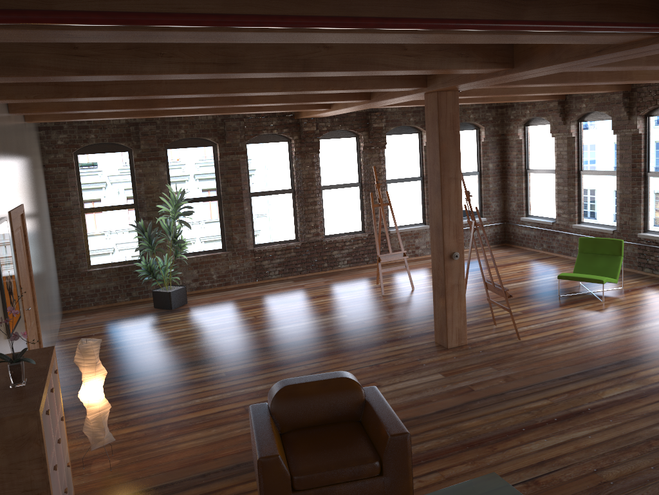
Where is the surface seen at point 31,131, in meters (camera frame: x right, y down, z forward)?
(-4.31, -1.30, 8.24)

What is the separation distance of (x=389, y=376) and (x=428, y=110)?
3094mm

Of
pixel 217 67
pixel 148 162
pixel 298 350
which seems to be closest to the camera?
pixel 217 67

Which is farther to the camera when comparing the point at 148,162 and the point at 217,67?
the point at 148,162

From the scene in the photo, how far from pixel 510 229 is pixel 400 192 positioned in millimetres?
2828

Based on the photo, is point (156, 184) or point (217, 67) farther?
point (156, 184)

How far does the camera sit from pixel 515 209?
501 inches

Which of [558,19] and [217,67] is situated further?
[217,67]

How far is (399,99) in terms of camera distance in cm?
750

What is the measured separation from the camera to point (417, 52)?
4.75 m

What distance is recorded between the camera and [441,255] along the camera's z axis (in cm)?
684

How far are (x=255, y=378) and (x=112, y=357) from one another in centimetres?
222

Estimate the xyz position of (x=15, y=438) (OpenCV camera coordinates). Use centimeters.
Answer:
(-172, 119, 313)

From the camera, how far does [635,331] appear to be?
280 inches

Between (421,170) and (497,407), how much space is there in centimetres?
750

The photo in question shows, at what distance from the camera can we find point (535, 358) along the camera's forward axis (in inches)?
256

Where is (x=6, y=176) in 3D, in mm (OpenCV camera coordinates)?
(-3176, -440, 5600)

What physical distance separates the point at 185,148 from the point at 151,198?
111 cm

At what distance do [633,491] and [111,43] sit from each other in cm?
478

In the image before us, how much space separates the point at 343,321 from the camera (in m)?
8.31

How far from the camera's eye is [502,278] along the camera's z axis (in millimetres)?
10126

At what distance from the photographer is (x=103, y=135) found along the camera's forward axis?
382 inches

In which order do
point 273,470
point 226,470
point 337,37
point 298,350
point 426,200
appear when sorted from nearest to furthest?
1. point 337,37
2. point 273,470
3. point 226,470
4. point 298,350
5. point 426,200
